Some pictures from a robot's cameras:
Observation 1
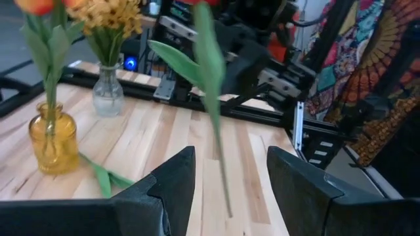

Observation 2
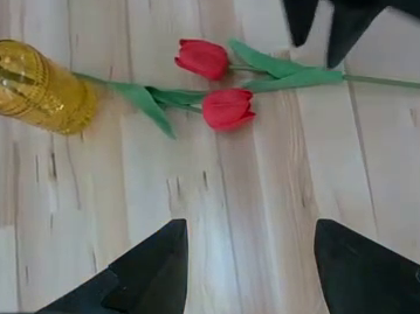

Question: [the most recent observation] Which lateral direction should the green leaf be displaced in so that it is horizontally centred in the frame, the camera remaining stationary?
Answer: left

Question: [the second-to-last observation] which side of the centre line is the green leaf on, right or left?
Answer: left

